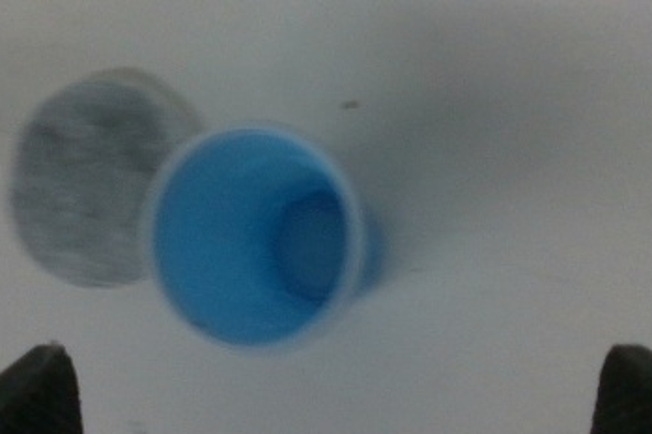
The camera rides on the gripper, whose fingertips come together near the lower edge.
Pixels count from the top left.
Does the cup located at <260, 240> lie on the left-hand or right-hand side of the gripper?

left

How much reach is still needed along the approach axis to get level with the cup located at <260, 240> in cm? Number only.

18.9

